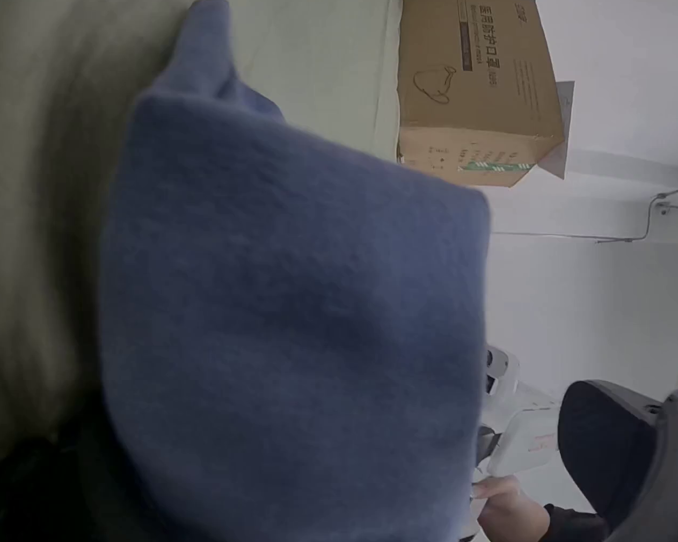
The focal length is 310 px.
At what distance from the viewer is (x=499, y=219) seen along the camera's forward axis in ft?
9.130

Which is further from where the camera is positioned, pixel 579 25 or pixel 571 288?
pixel 571 288

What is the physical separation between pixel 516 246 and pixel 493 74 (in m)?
2.557

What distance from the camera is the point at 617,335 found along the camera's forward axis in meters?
2.409

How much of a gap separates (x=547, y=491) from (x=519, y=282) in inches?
101.07

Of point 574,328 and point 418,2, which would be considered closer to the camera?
point 418,2

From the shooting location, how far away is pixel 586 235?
251.8 cm

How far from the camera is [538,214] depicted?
266.6 centimetres

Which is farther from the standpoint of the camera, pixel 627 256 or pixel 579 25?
pixel 627 256

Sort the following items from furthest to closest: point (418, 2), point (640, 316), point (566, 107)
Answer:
point (640, 316) → point (418, 2) → point (566, 107)

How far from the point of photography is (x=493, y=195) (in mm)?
2778

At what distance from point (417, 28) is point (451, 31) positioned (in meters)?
0.109

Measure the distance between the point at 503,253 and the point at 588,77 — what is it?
2.107 m

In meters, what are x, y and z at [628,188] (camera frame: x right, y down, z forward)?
(2.715, -0.745, 1.904)

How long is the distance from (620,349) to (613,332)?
255 millimetres

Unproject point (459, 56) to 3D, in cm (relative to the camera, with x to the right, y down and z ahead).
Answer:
(33.6, -63.9, 70.1)

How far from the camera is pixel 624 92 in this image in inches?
36.51

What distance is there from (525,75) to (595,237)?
290.0 cm

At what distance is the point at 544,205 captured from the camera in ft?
8.669

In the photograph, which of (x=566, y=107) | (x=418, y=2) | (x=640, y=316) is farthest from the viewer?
(x=640, y=316)

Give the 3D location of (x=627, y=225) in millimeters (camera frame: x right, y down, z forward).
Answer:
(3234, -456, 2351)

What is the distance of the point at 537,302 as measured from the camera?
8.873ft

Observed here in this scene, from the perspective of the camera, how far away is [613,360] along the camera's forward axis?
2.408 metres
